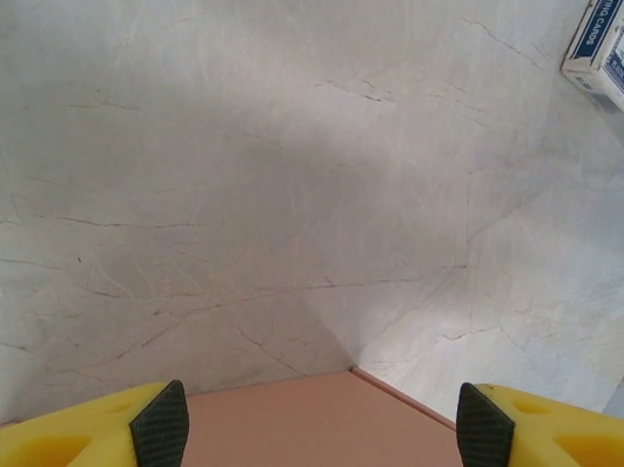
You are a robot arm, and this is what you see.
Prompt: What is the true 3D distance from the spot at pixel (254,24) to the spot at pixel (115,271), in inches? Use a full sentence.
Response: The distance separating the spot at pixel (254,24) and the spot at pixel (115,271) is roughly 3.4 in.

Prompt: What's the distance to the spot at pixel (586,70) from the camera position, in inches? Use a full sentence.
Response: The distance between the lens and the spot at pixel (586,70) is 9.0 in.

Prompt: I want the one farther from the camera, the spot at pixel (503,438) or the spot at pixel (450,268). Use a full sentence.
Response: Checking the spot at pixel (503,438) against the spot at pixel (450,268), the farther from the camera turns out to be the spot at pixel (450,268).

